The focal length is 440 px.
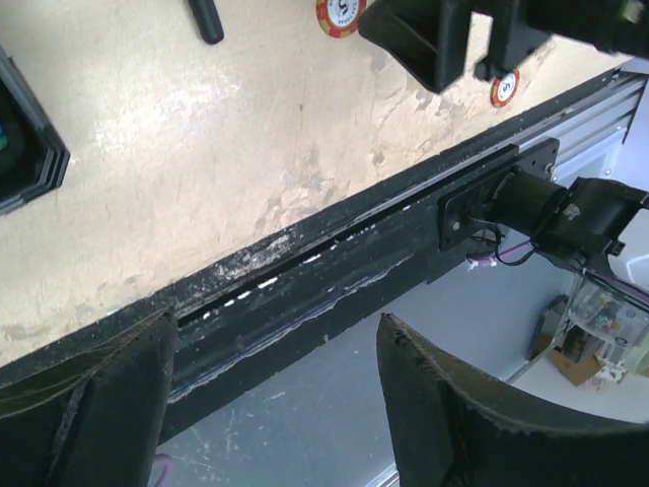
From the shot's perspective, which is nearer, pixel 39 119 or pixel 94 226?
pixel 39 119

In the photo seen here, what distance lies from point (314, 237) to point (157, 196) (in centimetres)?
14.6

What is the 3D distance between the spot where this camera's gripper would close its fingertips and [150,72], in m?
0.170

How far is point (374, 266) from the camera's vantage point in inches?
17.41

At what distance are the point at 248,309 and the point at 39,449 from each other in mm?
304

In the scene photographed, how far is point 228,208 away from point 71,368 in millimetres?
229

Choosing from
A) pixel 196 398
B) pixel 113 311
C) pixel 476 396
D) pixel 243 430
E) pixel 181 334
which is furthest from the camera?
pixel 243 430

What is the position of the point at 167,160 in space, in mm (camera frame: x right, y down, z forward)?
(-98, -51, 266)

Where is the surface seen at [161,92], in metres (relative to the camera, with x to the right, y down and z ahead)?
(-0.094, -0.086, 0.245)

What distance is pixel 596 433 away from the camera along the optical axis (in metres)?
0.043

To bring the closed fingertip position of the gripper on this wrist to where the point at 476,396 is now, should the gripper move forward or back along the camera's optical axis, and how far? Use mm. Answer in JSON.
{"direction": "back", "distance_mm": 67}

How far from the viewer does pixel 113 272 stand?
0.278 meters

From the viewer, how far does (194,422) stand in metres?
0.384

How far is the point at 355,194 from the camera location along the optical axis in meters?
0.384

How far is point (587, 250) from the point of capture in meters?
0.402

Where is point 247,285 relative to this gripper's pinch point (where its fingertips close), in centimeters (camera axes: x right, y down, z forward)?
(-4.7, 0.9, 21.0)

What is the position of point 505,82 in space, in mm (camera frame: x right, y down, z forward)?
(176, -157, 435)

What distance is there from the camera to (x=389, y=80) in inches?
13.63

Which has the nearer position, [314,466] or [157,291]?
[157,291]

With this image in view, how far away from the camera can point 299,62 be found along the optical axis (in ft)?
0.953

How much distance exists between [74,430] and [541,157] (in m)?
0.564

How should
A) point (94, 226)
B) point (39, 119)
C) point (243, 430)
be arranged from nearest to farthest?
point (39, 119) < point (94, 226) < point (243, 430)

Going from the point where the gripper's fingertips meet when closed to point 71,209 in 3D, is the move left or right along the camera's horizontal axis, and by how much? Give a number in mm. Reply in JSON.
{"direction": "left", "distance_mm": 131}

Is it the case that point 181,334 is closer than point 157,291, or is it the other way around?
point 157,291

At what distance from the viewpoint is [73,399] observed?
74mm

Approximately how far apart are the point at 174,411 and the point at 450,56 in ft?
1.095

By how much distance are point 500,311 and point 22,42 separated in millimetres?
683
